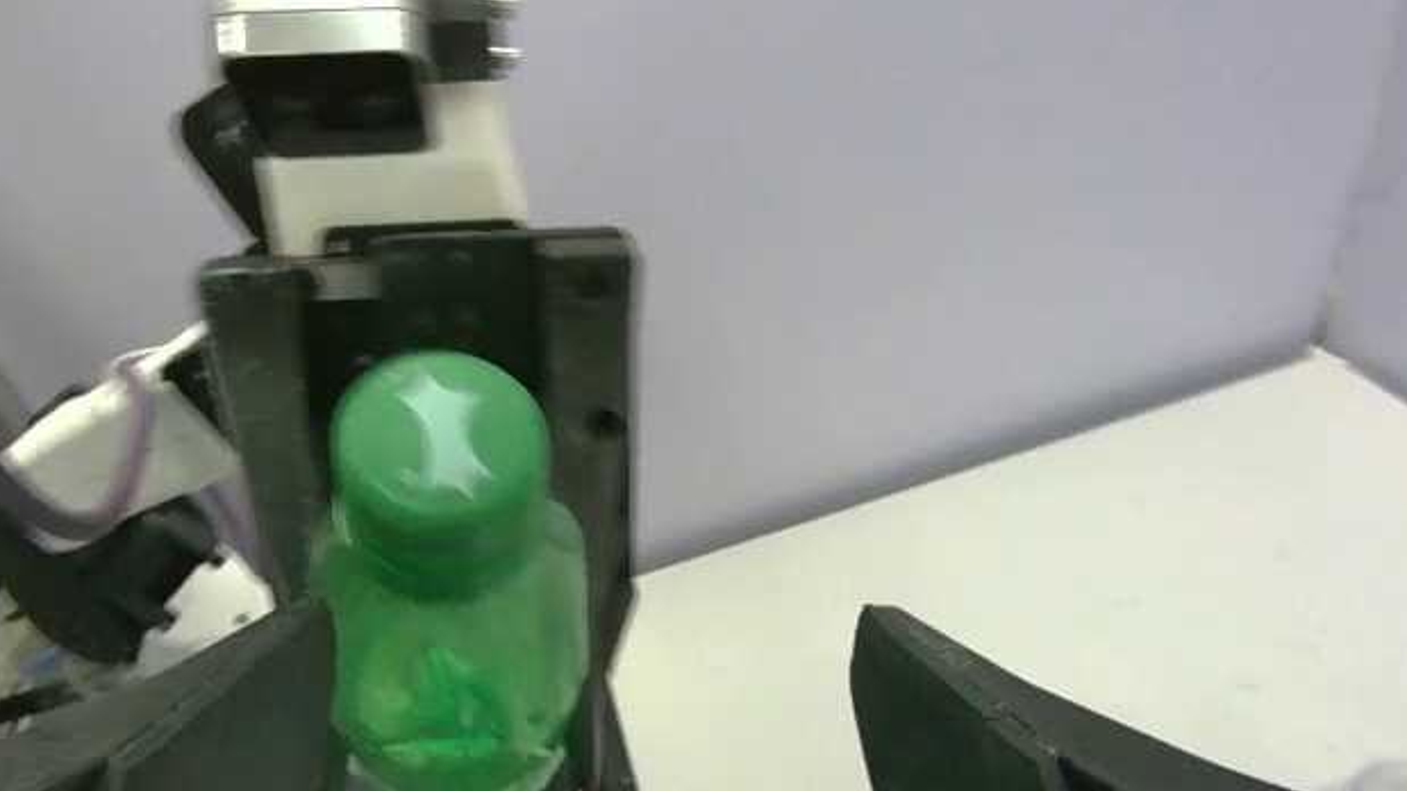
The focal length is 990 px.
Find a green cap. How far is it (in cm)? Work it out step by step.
Pixel: (439, 444)
Endpoints: (439, 353), (439, 589)
Span in the image = 589 - 353 = 236 px
True span ~ 3.6 cm
Distance from the camera = focal length * true span / span in the image = 990 * 3.6 / 236 = 15.1 cm
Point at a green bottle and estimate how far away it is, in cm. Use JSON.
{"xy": [446, 553], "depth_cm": 14.6}
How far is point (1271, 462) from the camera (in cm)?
79.8
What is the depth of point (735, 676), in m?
0.771
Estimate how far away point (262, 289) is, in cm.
22.1
